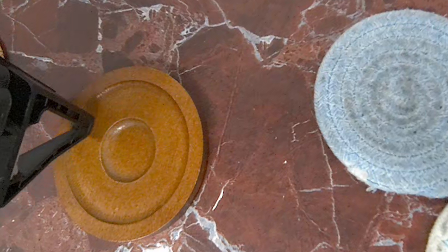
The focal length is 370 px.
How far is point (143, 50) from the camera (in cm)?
27.1
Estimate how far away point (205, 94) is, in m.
0.253
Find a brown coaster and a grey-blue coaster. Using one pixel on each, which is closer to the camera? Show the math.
Brown coaster: pixel (128, 175), depth ≈ 24.5 cm
Grey-blue coaster: pixel (411, 92), depth ≈ 21.8 cm
Compare the depths: 21.8 < 24.5
Closer: grey-blue coaster
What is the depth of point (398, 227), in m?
0.210
